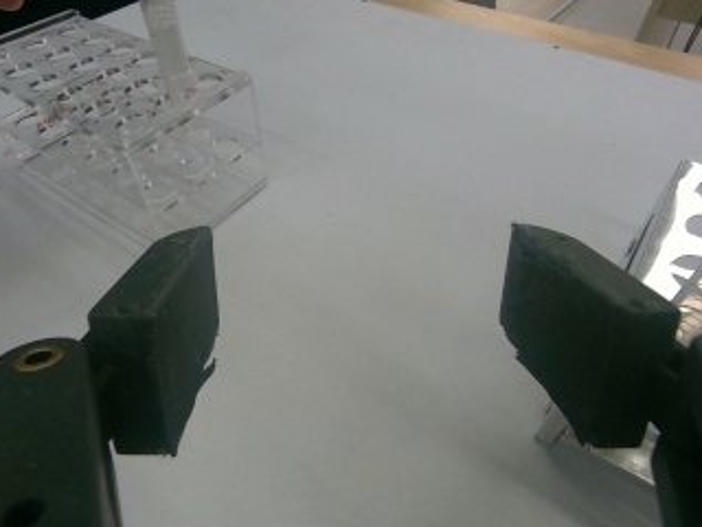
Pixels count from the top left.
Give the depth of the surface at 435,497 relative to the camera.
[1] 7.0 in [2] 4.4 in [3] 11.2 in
[1] 7.0 in
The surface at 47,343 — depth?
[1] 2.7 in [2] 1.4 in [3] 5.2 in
[1] 2.7 in
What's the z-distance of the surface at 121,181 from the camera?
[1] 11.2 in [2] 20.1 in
[1] 11.2 in
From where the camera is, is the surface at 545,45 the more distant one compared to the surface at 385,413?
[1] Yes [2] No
[1] Yes
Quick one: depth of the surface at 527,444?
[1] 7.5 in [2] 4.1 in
[1] 7.5 in
